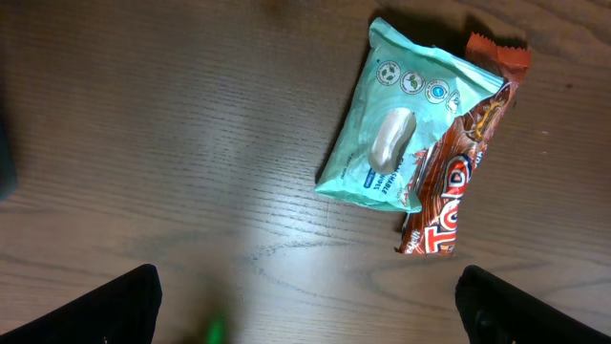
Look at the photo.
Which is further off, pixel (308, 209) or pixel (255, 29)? pixel (308, 209)
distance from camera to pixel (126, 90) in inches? ~8.3 in
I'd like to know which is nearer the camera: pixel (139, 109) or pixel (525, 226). pixel (139, 109)
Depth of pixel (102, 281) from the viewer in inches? ~11.7 in
